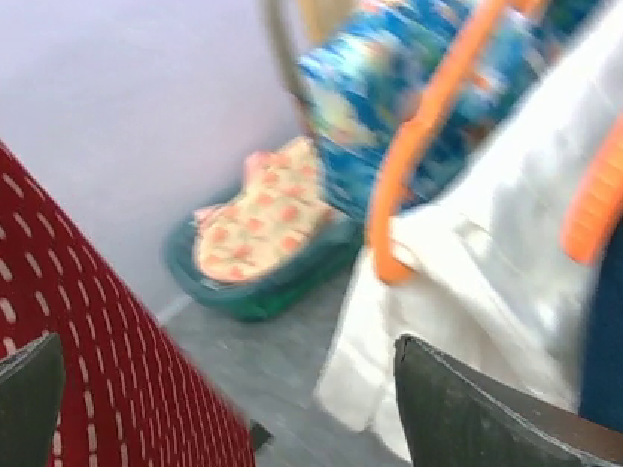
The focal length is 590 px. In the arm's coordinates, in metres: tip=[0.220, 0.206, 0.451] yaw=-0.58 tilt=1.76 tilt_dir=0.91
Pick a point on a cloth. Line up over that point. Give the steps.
Cloth: pixel (365, 78)
Where the gripper would land: below the picture
Offset right in the picture ≈ 0.065 m
Offset up in the picture ≈ 0.181 m
Picture right, in the arm's axes = (cos(yaw), sin(yaw)) = (cos(-0.58), sin(-0.58)) = (0.836, -0.548)
Picture up, in the arm's axes = (-sin(yaw), cos(yaw)) = (0.548, 0.836)
Move = offset right × picture right + offset up × picture up = 0.065 × (0.836, -0.548) + 0.181 × (0.548, 0.836) = (0.154, 0.116) m
New position = tip + move = (0.220, 0.206) + (0.154, 0.116) = (0.374, 0.322) m
Distance to move = √(0.154² + 0.116²) = 0.193 m
Already lined up (within 0.02 m)? 0.193 ≥ 0.02, so no
